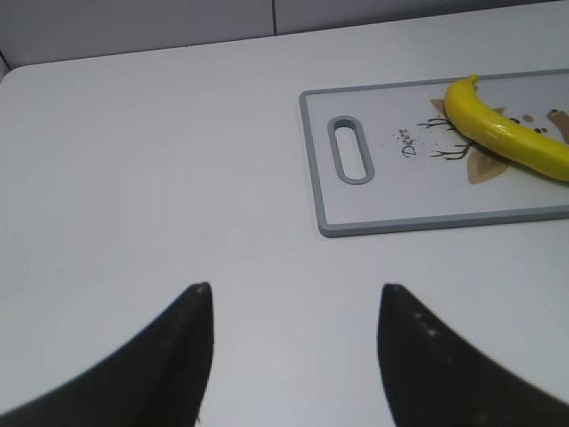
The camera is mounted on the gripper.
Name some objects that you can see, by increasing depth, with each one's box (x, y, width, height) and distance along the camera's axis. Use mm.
1. yellow banana: [445, 75, 124, 106], 441 mm
2. gray cutting board: [301, 70, 268, 167], 460 mm

